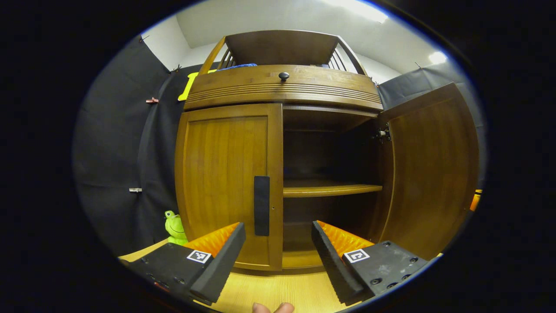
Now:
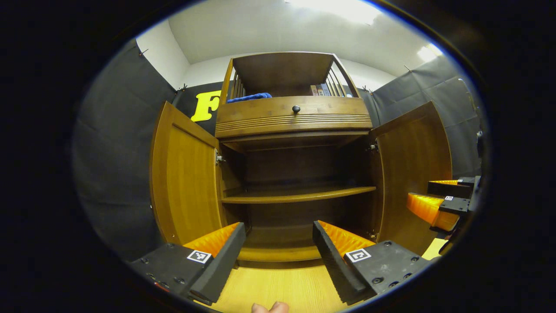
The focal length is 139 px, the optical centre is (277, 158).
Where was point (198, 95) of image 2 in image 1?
[189, 75]
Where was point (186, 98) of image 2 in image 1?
[178, 77]
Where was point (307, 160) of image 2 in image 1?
[299, 148]
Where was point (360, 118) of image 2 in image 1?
[367, 96]
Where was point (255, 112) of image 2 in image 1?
[233, 81]
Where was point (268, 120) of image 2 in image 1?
[247, 88]
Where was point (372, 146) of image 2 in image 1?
[381, 132]
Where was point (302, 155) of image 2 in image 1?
[293, 141]
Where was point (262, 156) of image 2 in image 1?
hidden
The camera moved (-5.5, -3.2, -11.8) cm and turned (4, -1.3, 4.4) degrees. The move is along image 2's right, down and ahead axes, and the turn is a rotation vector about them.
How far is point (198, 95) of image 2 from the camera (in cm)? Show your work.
Same point in image 1: (189, 75)
Lens distortion: too large to triangulate
Depth ≈ 95.4 cm
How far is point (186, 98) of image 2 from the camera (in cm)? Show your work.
Same point in image 1: (178, 77)
Lens distortion: too large to triangulate
Depth ≈ 93.6 cm
